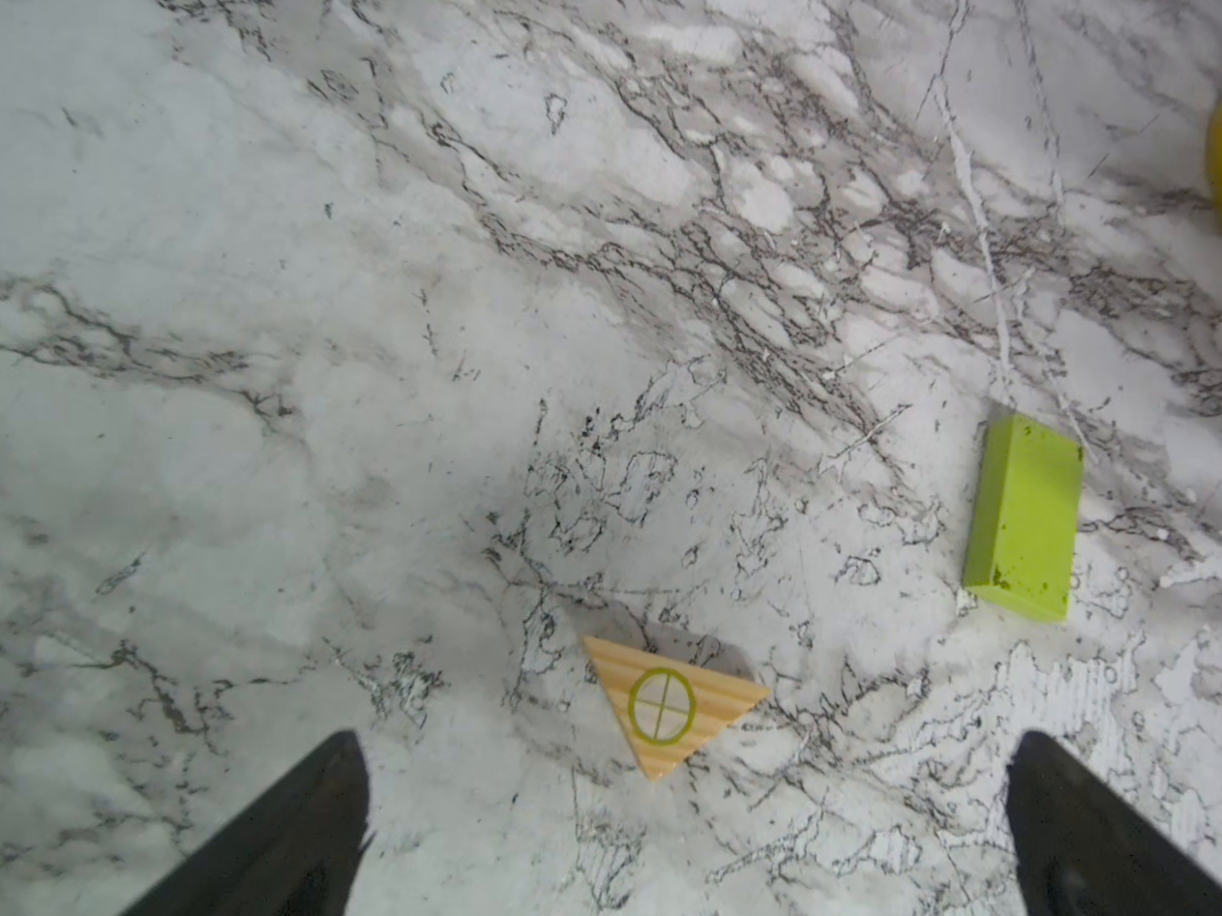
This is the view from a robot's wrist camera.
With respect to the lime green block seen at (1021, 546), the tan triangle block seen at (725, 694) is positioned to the left in the frame.
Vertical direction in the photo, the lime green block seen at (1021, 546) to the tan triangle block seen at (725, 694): down.
